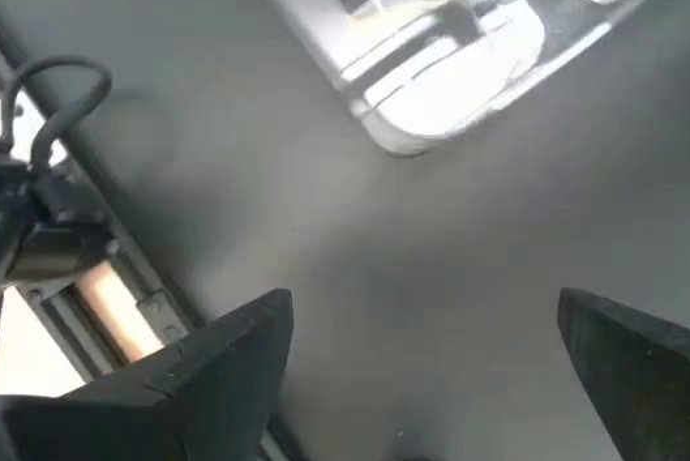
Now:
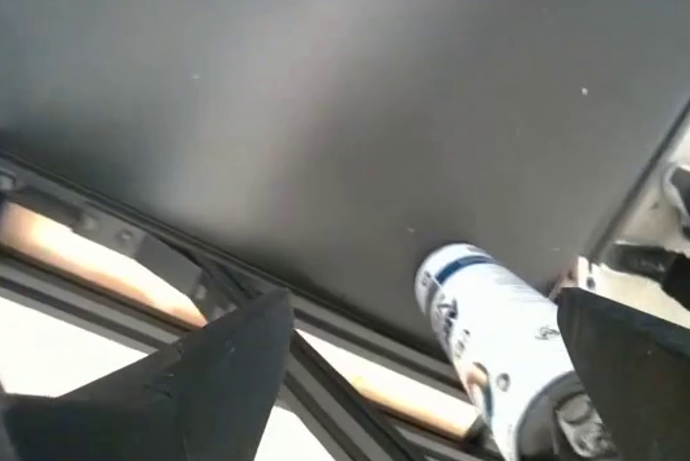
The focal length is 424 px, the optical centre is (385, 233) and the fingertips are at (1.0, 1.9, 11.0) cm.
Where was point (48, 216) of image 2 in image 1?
[125, 284]
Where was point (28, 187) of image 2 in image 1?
[126, 256]
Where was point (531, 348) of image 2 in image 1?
out of view
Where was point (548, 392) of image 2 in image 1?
out of view
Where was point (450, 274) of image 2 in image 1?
out of view
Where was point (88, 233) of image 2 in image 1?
[147, 314]
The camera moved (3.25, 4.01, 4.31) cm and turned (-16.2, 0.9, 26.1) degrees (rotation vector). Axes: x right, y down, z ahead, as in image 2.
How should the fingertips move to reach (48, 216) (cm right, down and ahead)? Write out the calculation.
In image 1: (125, 284)
Lens distortion: small
Corrected for the turn = (125, 284) rotated by (16.2, -0.9, -26.1) degrees = (146, 277)
Parallax in x = 146 - 48 = 98 px
Pixels from centre = 146 - 385 = -239 px
Depth = (focal length * move right - pixels from centre * move ahead) / parallax = (424 * 3.25 - (-239) * 4.31) / 98 = (1378 - (-1030.09)) / 98 = 2408.09 / 98 = 24.6 cm
Right of the camera ~ -19.8 cm
Down from the camera ~ -1.0 cm
From the fingertips = (right, down, depth) - fingertips = (-19.8, -1.0, 24.6) - (1.0, 1.9, 11.0) = (-20.8, -2.9, 13.6) cm
Between the fingers? no
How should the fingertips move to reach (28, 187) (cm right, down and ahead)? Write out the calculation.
In image 1: (126, 256)
Lens distortion: small
Corrected for the turn = (126, 256) rotated by (16.2, -0.9, -26.1) degrees = (130, 253)
Parallax in x = 130 - 28 = 102 px
Pixels from centre = 130 - 385 = -255 px
Depth = (focal length * move right - pixels from centre * move ahead) / parallax = (424 * 3.25 - (-255) * 4.31) / 102 = (1378 - (-1099.05)) / 102 = 2477.05 / 102 = 24.3 cm
Right of the camera ~ -20.8 cm
Down from the camera ~ -2.7 cm
From the fingertips = (right, down, depth) - fingertips = (-20.8, -2.7, 24.3) - (1.0, 1.9, 11.0) = (-21.8, -4.6, 13.3) cm
Between the fingers? no
